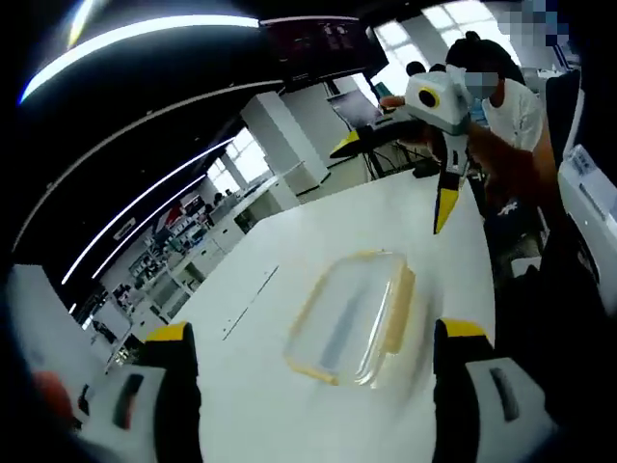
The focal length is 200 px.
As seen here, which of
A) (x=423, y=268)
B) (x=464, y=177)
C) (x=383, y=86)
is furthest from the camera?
(x=383, y=86)

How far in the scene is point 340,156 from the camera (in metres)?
0.259

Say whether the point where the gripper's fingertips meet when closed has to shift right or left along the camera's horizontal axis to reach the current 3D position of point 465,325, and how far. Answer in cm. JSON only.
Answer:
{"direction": "right", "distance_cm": 8.2}

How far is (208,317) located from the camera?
1.986 feet

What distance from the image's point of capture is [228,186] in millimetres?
5596

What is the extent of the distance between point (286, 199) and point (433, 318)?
3151 millimetres

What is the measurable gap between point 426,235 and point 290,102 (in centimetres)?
541.9

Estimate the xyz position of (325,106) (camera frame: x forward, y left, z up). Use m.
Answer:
(4.258, -0.291, 3.001)

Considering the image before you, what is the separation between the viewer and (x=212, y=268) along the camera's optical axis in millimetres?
2218

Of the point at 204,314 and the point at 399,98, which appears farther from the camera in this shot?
the point at 204,314

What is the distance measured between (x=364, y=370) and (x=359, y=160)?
184.01 inches

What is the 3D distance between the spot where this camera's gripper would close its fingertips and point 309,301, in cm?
18.6

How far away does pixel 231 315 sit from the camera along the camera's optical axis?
0.537 metres

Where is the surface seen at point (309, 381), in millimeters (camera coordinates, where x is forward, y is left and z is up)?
(253, 5, -234)

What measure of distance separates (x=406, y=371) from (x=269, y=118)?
4.530 m

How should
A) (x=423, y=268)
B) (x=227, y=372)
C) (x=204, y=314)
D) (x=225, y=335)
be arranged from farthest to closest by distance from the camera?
1. (x=204, y=314)
2. (x=225, y=335)
3. (x=227, y=372)
4. (x=423, y=268)

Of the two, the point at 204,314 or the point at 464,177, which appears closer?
the point at 464,177

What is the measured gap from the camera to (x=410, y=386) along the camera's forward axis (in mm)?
173

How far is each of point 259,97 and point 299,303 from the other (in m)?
4.529

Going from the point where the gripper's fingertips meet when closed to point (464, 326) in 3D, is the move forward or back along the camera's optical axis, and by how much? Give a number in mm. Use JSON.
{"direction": "back", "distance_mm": 49}

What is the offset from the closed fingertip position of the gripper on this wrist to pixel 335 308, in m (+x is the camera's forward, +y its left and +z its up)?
(0.239, -0.045, -0.095)

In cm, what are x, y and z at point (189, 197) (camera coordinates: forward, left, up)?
(532.5, 378.0, 102.6)

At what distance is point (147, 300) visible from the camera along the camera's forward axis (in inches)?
62.67

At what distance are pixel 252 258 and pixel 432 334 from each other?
2.449 ft

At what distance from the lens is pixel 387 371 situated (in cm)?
20.9

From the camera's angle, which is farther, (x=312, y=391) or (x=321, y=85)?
(x=321, y=85)

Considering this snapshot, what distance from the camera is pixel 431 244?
13.63 inches
